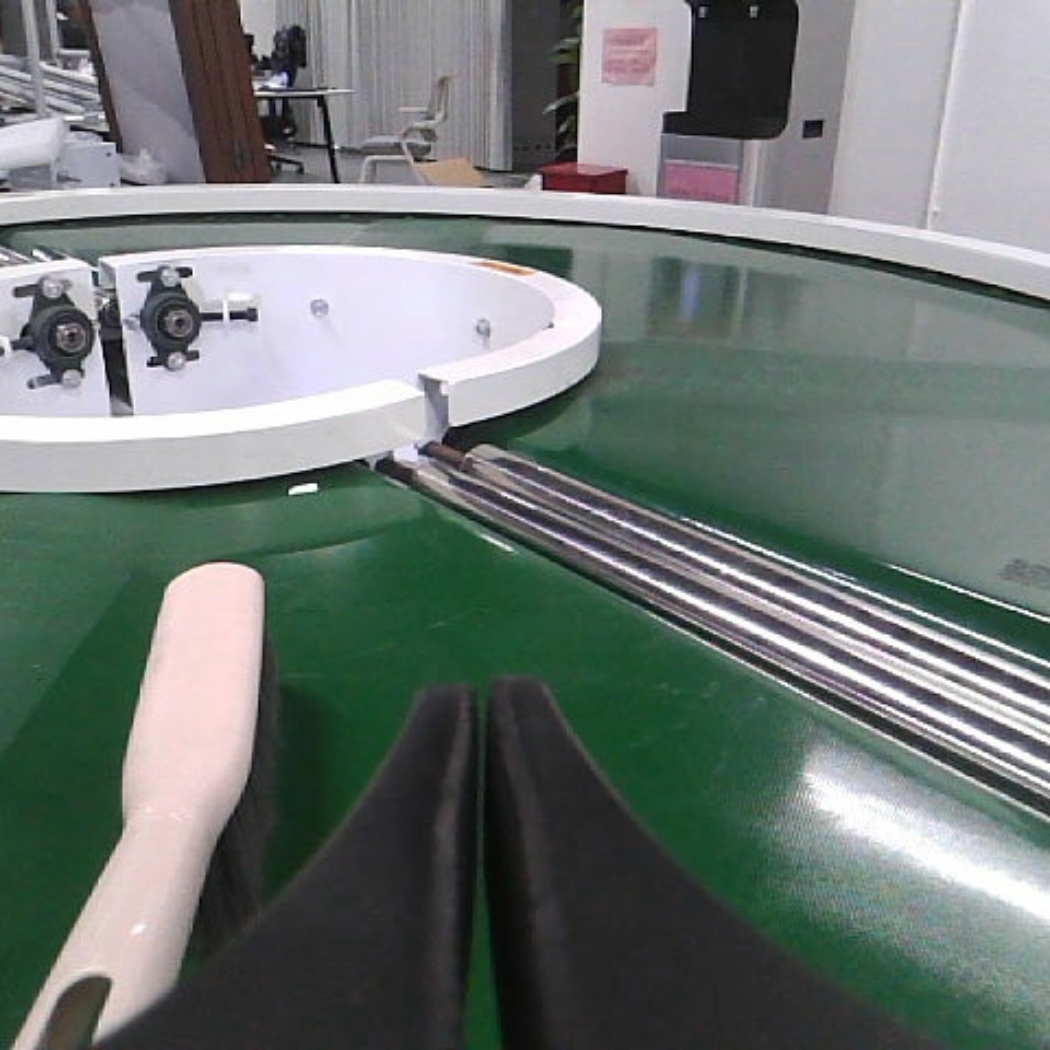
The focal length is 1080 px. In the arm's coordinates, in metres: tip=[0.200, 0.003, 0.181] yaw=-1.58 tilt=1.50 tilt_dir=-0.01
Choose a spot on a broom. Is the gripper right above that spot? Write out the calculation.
Broom: at (189, 742)
Going straight down, the gripper lands: below the picture
Offset right in the picture ≈ -0.079 m
Offset up in the picture ≈ 0.159 m
Picture right, in the arm's axes = (cos(yaw), sin(yaw)) = (cos(-1.58), sin(-1.58)) = (-0.009, -1.000)
Picture up, in the arm's axes = (-sin(yaw), cos(yaw)) = (1.000, -0.009)
Move = offset right · picture right + offset up · picture up = -0.079 · (-0.009, -1.000) + 0.159 · (1.000, -0.009) = (0.160, 0.078) m
Target = tip + move = (0.200, 0.003) + (0.160, 0.078) = (0.360, 0.081) m
Distance to move = √(0.160² + 0.078²) = 0.178 m
Lined up (within 0.02 m)? 0.178 ≥ 0.02, so no
